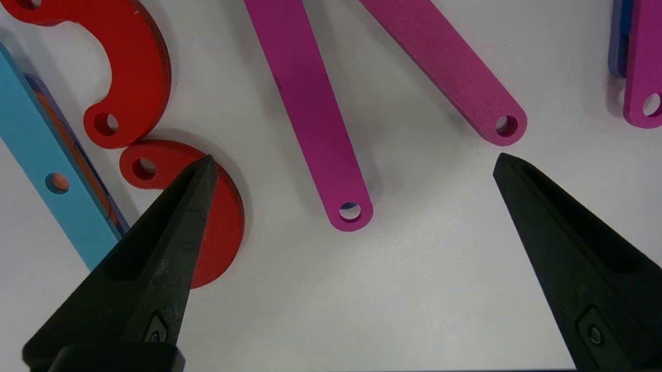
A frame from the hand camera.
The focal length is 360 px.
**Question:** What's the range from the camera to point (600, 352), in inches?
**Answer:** It's roughly 3.0 in from the lens.

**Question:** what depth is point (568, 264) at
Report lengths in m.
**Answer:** It's 0.083 m away.

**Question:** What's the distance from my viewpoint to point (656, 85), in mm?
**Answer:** It's roughly 137 mm from the lens.

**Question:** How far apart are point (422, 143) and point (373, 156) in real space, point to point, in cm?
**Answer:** approx 2.2 cm

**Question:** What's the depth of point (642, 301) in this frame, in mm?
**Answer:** The camera is 67 mm from point (642, 301).

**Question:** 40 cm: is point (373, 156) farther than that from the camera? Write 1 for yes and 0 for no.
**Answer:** 0

